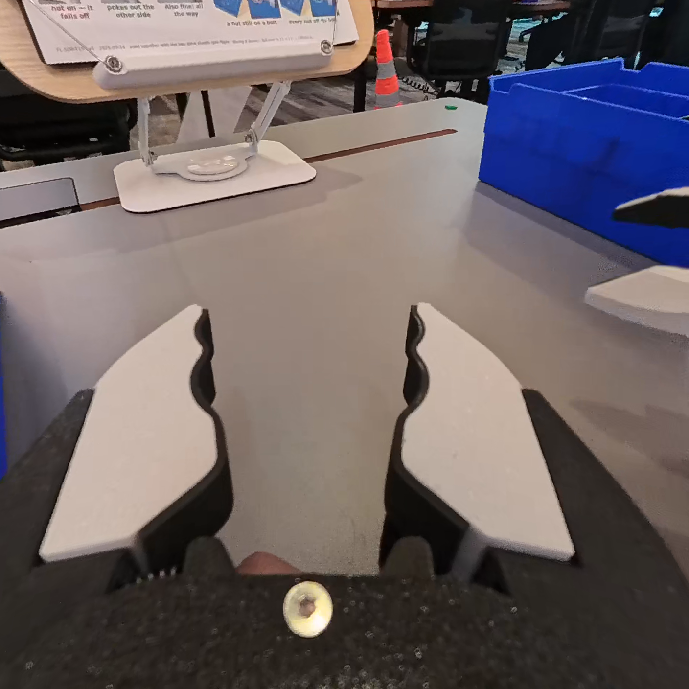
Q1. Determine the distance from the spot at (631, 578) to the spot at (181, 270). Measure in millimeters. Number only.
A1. 330

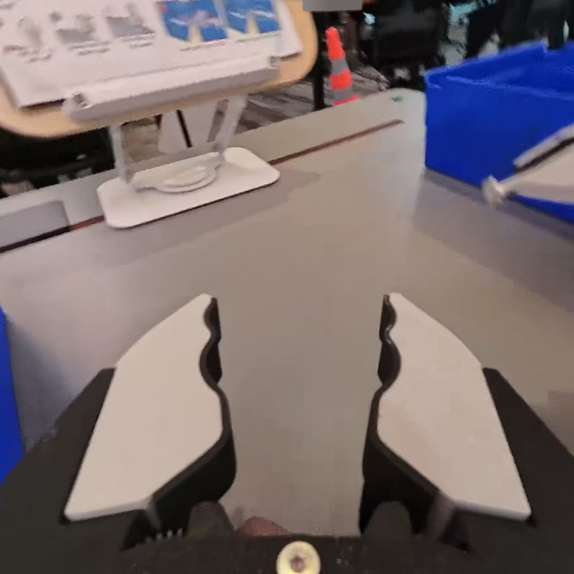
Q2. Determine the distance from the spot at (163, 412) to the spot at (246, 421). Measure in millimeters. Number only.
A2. 146

